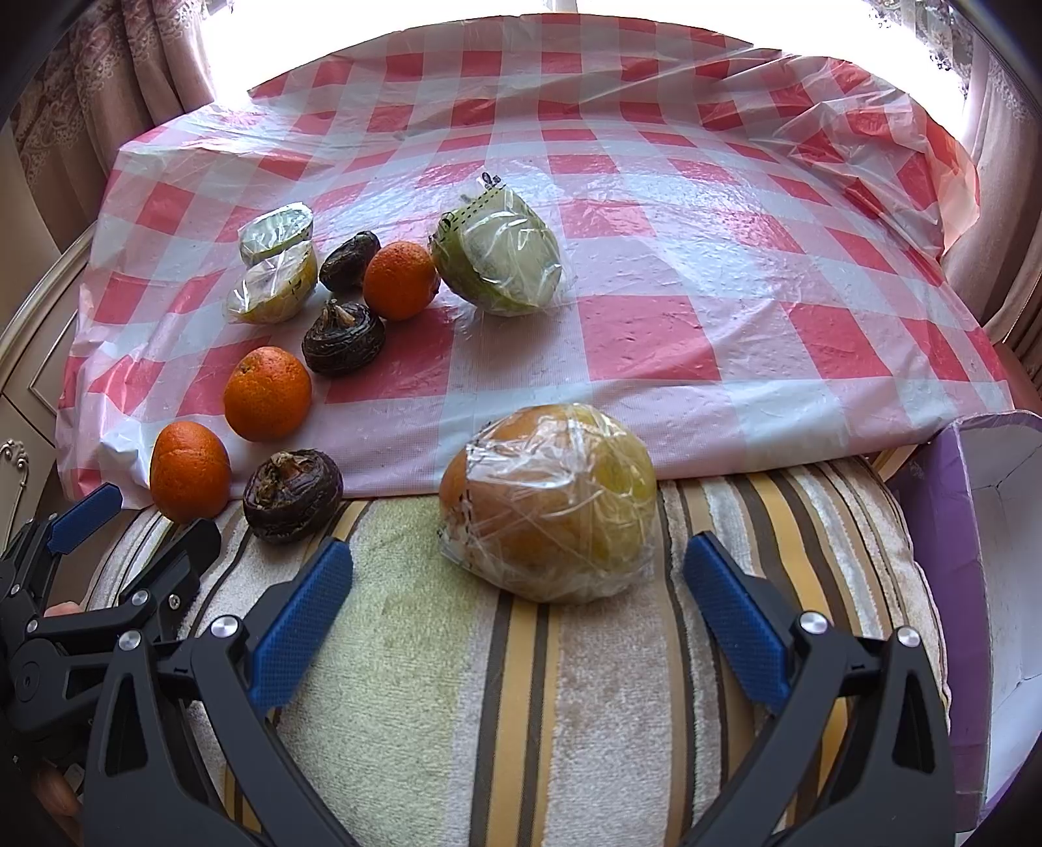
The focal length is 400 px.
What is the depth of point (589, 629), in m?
0.088
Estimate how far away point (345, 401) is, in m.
0.161
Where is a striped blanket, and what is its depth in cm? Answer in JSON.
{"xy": [454, 710], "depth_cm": 7.5}
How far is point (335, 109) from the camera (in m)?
0.382
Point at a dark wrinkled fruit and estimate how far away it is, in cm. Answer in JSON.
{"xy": [291, 495], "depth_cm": 11.3}
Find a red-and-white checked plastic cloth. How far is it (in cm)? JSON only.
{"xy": [754, 219], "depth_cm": 22.7}
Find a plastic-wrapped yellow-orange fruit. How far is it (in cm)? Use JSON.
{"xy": [548, 501], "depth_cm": 9.0}
